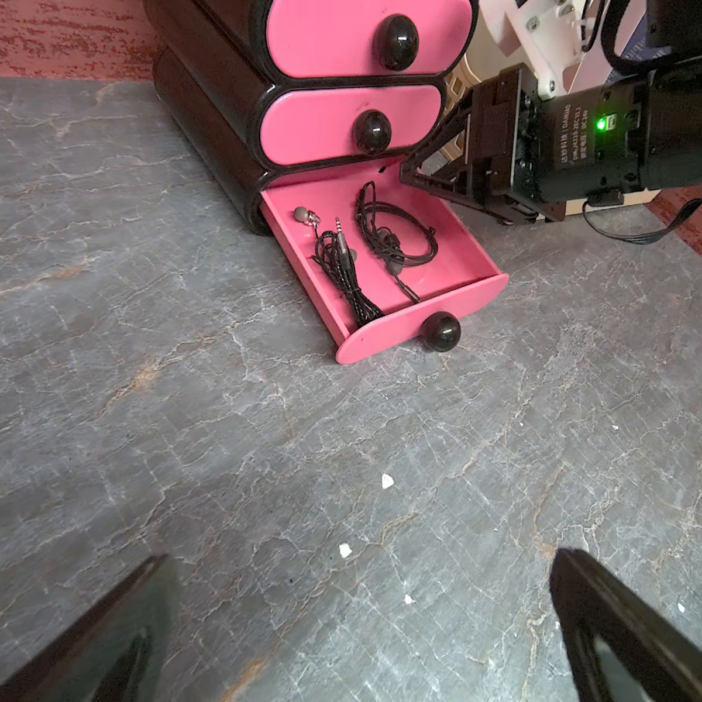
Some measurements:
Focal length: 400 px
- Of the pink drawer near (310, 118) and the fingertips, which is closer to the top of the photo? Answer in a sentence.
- The pink drawer near (310, 118) is nearer the top of the photo than the fingertips.
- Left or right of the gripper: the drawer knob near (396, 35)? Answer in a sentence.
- Compared with the jaws, the drawer knob near (396, 35) is off to the right.
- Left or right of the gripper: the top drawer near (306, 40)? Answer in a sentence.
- Compared with the jaws, the top drawer near (306, 40) is off to the left.
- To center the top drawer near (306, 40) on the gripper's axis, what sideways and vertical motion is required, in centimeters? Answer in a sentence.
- It's 3.7 cm left and 13.7 cm up in the gripper's frame.
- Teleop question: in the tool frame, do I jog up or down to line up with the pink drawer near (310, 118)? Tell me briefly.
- You'd move up.
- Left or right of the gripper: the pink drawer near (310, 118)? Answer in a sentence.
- Compared with the jaws, the pink drawer near (310, 118) is off to the left.
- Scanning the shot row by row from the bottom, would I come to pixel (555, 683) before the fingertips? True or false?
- True.
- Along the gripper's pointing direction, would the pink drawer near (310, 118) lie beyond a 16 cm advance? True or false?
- true
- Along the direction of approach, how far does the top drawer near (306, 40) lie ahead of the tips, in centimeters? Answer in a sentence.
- Moving straight along its axis, the tool tip reaches the level of the top drawer near (306, 40) after 23.4 cm.
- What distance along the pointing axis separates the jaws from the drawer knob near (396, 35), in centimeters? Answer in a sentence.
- For the fingertips to be even with the drawer knob near (396, 35), the arm must advance 25.4 cm.
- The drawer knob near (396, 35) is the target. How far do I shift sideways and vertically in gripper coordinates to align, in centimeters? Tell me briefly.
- Shift 2.0 cm right and 14.2 cm up.
